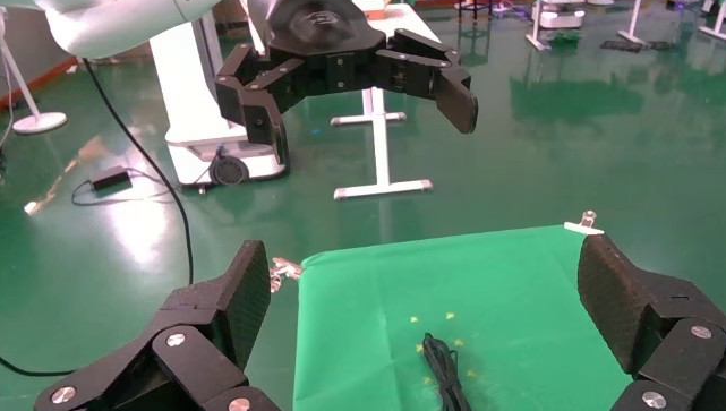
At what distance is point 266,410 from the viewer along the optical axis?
8.1 cm

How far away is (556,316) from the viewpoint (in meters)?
0.781

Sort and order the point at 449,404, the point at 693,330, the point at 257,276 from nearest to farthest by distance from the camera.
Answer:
the point at 693,330 < the point at 257,276 < the point at 449,404

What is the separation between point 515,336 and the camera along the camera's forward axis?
2.457 ft

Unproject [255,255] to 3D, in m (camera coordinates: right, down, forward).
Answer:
(-0.029, 0.014, 0.138)

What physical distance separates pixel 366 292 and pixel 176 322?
76.2cm

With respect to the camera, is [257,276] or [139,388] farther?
[257,276]

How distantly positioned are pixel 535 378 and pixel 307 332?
35.4 centimetres

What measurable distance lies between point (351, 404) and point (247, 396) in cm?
63.0

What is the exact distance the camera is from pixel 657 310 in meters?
0.103

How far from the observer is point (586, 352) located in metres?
0.714

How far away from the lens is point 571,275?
0.861 m

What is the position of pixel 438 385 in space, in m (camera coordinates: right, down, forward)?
(0.107, 0.255, 0.683)

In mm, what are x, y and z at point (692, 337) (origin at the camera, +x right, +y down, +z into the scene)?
(65, 26, 92)

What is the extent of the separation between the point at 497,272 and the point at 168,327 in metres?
0.834

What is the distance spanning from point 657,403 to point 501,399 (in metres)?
0.641

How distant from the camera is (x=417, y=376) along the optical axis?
698mm

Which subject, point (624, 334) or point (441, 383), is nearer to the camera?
point (624, 334)

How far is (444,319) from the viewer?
0.791 metres

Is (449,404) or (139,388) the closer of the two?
(139,388)

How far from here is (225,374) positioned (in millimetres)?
90

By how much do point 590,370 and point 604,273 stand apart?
0.656m

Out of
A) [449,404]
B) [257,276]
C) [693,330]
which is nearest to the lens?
[693,330]
